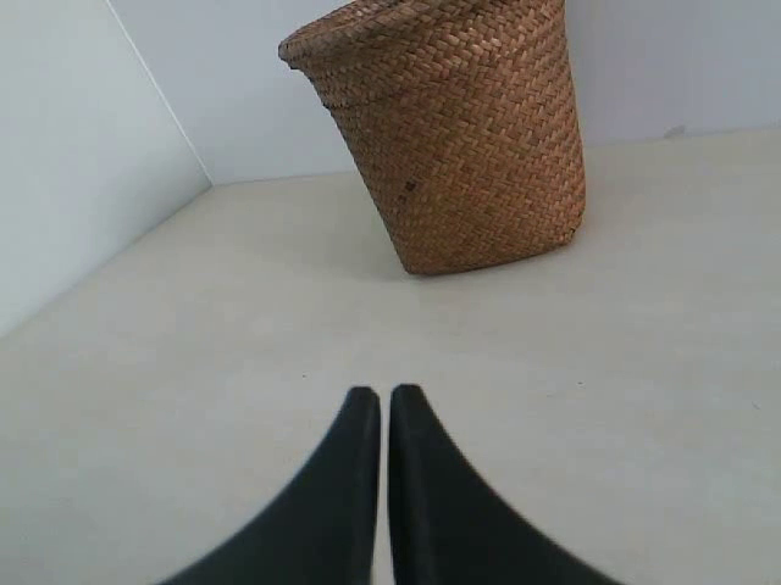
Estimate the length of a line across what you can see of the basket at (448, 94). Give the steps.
Physical size: about 19.7 cm
Opposite edges: (347, 143), (576, 115)
Size in pixels = sqrt((576 - 347)^2 + (143 - 115)^2) = 231 px
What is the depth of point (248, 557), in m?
0.063
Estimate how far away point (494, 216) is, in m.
0.515
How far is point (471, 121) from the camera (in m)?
0.466
